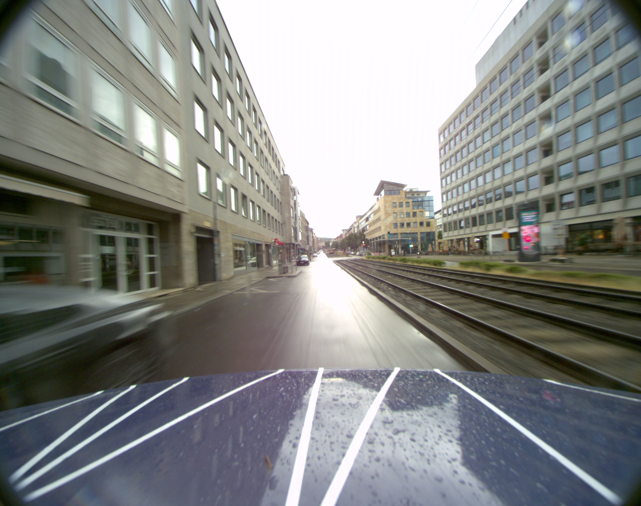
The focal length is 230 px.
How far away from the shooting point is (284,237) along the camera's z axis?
36.6 metres

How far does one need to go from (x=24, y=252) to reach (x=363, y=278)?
508 inches

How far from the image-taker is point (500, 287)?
9006mm

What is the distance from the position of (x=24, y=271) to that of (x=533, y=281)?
621 inches

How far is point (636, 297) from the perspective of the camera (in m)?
6.12

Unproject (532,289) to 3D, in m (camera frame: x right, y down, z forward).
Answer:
(7.45, 1.20, 7.98)

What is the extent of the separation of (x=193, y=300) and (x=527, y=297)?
37.9ft

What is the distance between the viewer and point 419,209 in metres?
71.9

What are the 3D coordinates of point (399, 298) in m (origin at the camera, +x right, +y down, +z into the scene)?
(2.66, 1.48, 7.71)

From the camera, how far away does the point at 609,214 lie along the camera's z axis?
2122 cm

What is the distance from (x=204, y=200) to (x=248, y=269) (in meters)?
7.40

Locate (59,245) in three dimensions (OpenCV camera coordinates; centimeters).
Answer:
(-653, -25, 561)

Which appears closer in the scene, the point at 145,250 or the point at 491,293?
the point at 491,293

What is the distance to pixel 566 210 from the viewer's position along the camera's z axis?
82.0 feet

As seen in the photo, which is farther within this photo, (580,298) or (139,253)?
(139,253)

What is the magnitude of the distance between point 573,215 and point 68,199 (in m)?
38.4

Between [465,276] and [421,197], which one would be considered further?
[421,197]

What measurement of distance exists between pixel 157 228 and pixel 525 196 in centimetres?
4022

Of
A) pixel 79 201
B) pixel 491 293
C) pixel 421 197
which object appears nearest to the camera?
pixel 79 201

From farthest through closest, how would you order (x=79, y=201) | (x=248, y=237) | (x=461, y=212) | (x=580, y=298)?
1. (x=461, y=212)
2. (x=248, y=237)
3. (x=580, y=298)
4. (x=79, y=201)

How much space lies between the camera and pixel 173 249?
9.81 m

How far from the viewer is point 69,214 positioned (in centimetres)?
584

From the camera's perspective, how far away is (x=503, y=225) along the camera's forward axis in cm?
3380
